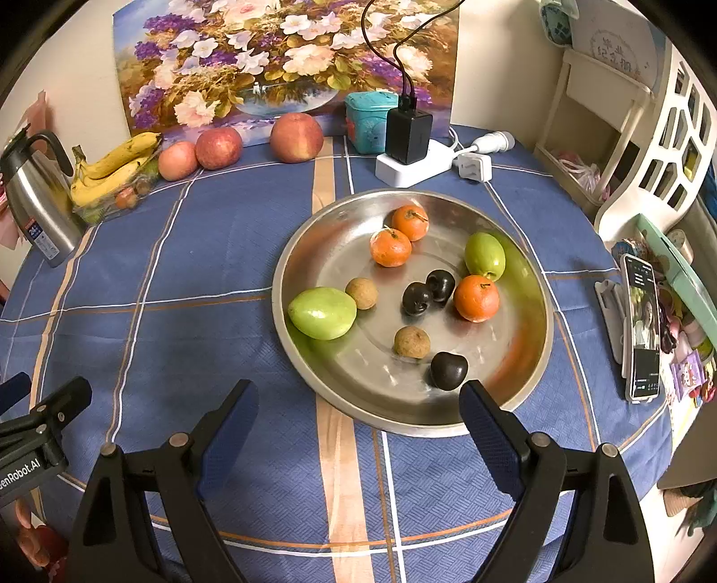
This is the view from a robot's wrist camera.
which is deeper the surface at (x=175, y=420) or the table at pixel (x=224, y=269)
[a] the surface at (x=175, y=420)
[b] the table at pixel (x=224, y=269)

b

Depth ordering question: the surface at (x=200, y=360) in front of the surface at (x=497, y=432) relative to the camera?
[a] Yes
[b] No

b

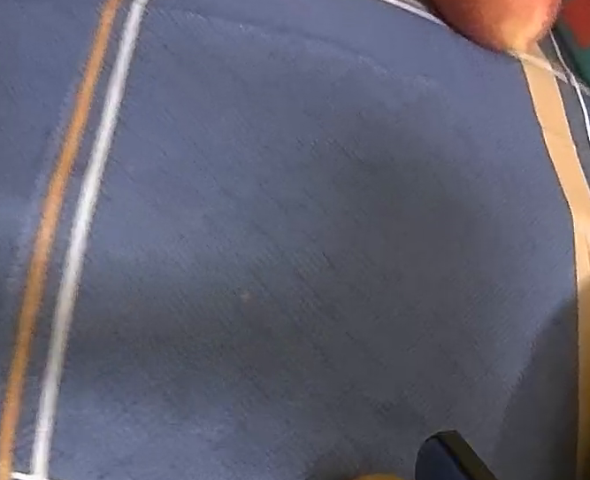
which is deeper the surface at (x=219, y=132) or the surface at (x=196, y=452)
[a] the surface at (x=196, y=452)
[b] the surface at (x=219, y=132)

b

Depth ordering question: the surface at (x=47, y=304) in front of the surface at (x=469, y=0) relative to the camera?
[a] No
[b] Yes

b

